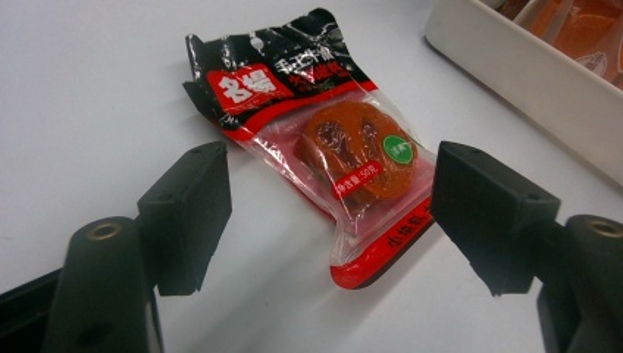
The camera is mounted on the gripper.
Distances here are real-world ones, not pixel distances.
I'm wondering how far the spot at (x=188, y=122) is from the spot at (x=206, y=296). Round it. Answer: Around 9 cm.
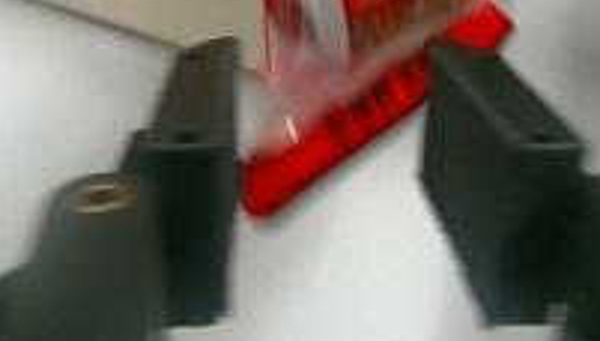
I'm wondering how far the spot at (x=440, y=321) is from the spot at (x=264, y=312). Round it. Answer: Around 6 cm.
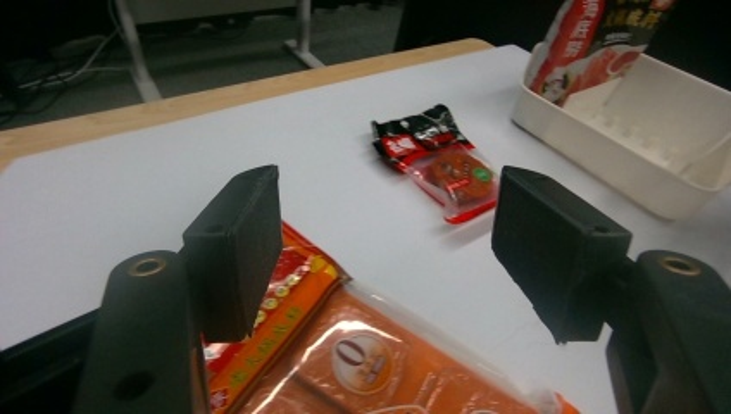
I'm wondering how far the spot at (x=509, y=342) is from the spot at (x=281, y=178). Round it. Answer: Around 23 cm.
